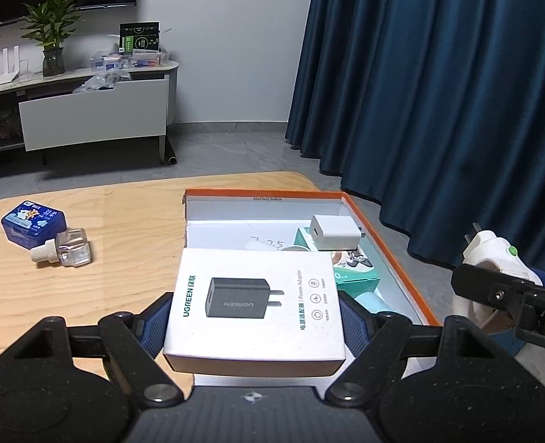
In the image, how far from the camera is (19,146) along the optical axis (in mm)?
989

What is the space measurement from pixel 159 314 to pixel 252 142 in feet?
5.498

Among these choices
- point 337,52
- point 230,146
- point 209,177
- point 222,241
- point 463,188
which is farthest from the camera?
point 230,146

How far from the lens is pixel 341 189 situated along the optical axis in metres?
1.422

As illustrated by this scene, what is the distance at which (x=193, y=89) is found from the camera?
61.33 inches

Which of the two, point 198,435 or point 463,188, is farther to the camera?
point 463,188

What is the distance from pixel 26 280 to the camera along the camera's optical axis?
277 mm

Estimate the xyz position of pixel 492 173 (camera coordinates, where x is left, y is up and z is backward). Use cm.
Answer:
(-70.0, 15.4, -82.2)

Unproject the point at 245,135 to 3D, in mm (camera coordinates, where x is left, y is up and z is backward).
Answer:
(155, 501, -1798)

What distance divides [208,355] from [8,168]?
5.394 ft

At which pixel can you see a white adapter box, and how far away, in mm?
[254,305], 129 mm

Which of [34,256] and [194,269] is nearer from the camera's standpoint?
[194,269]

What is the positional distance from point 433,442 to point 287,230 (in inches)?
15.40

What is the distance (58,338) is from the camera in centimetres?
7.3

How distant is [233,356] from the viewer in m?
0.113

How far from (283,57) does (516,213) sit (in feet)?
4.599

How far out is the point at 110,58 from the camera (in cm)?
107.7

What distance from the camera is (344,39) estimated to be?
1.302 m
